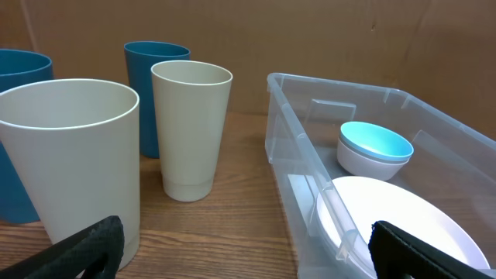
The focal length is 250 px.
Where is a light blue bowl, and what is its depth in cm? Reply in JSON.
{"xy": [376, 136], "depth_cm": 46.3}
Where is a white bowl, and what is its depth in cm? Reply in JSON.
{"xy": [366, 167], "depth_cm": 40.4}
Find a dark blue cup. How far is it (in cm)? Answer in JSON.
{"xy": [163, 49], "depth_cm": 38.5}
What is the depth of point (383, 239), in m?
0.087
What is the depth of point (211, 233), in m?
0.296
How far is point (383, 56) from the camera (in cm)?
56.7
